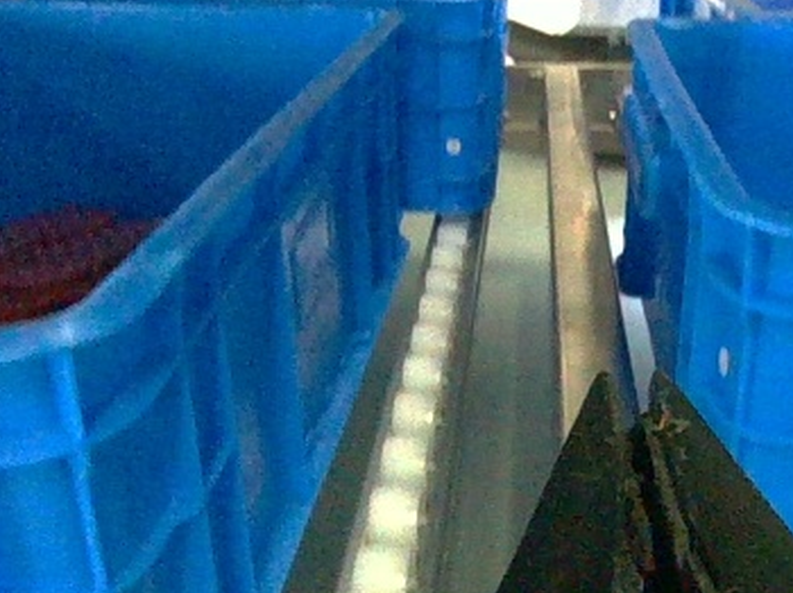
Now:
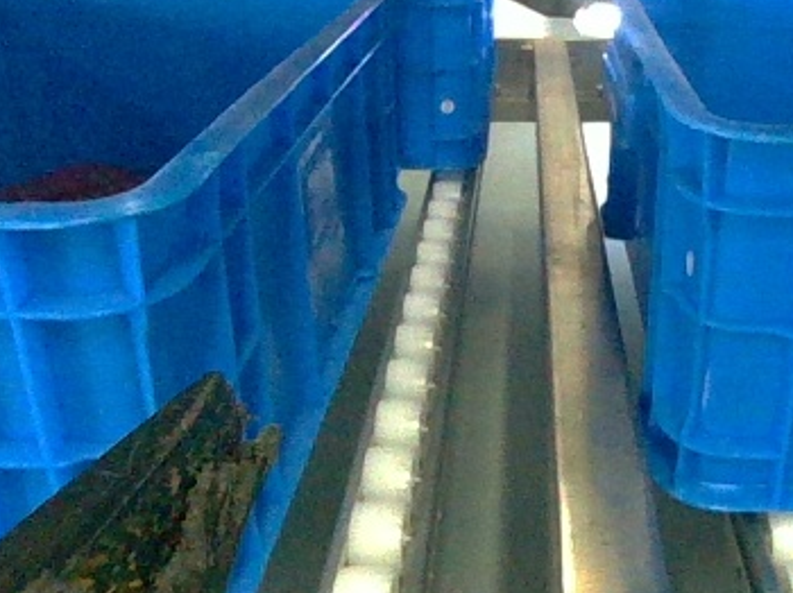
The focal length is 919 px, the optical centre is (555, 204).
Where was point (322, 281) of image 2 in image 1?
[312, 355]
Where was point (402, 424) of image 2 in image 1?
[398, 515]
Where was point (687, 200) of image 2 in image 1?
[723, 294]
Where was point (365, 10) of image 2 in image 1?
[365, 52]
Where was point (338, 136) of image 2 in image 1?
[334, 189]
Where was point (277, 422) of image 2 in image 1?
[255, 531]
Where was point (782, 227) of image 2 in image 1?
out of view
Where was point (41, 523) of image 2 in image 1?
on the gripper
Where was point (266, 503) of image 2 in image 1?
out of view
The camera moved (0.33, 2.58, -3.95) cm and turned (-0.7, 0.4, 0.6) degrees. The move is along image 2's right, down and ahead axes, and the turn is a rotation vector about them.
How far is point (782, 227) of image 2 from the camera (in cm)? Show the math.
In image 1: out of view, so can't triangulate
Depth ~ 30.6 cm
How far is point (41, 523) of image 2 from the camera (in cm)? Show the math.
In image 1: it moves with the camera, so can't triangulate
Depth ~ 7.2 cm
